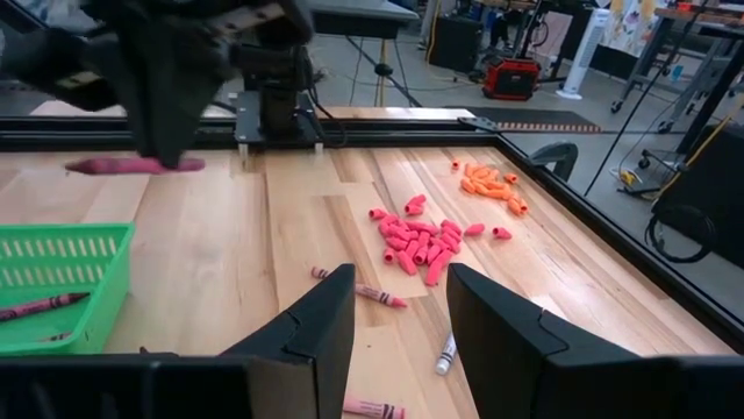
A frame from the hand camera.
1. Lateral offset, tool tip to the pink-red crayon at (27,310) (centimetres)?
Left by 27cm
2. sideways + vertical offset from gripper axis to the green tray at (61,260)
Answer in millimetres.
Left by 252mm, down by 82mm
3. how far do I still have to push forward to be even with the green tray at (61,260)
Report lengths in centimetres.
16cm
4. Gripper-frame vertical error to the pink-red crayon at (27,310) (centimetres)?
Down by 11cm
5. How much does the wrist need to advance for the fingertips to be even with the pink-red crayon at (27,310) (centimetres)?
14cm
